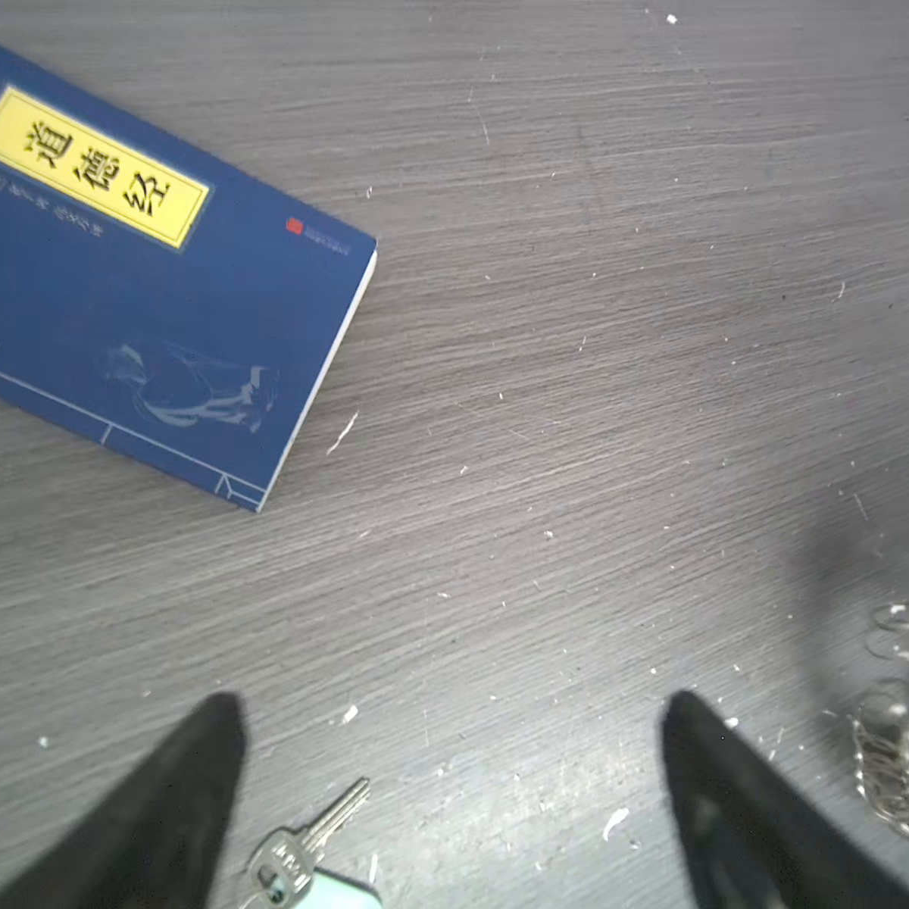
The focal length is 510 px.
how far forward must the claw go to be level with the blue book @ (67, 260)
16.6 centimetres in the pointing direction.
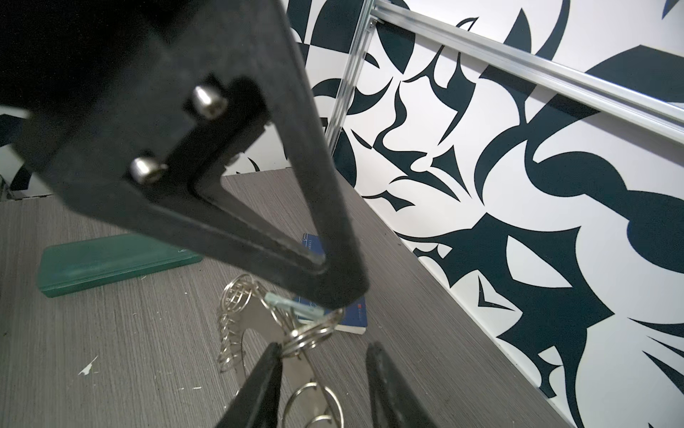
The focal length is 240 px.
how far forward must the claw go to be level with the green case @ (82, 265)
22.0 centimetres in the pointing direction.
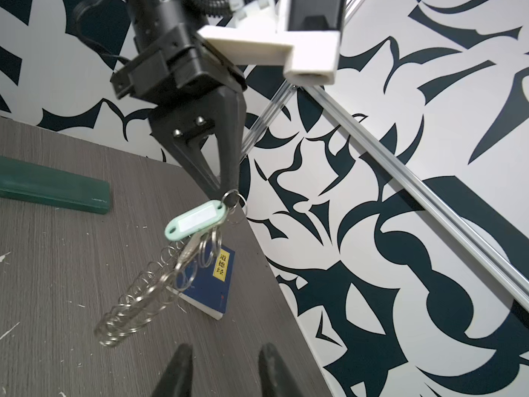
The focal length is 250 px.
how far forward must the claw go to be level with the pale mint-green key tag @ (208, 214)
10.1 centimetres in the pointing direction.
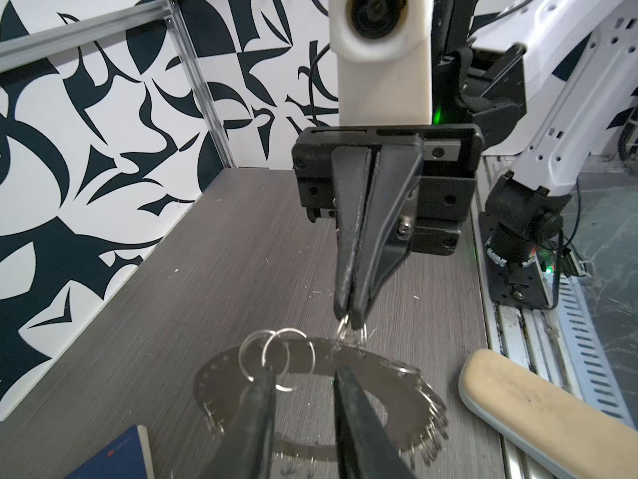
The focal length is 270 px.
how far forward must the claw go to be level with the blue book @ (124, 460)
12.7 centimetres in the pointing direction.
